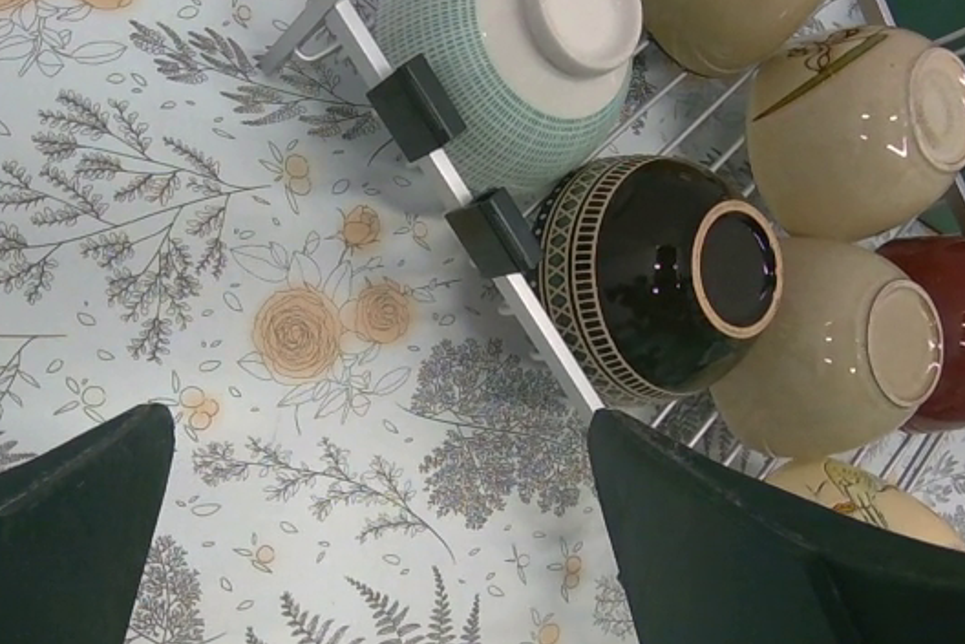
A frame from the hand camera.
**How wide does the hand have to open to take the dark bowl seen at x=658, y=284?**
Something like 0.086m.

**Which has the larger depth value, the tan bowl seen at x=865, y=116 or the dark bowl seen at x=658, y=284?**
The tan bowl is further away.

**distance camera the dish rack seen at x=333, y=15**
0.247m or so.

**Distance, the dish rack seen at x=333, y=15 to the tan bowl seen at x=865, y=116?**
Around 0.254m.

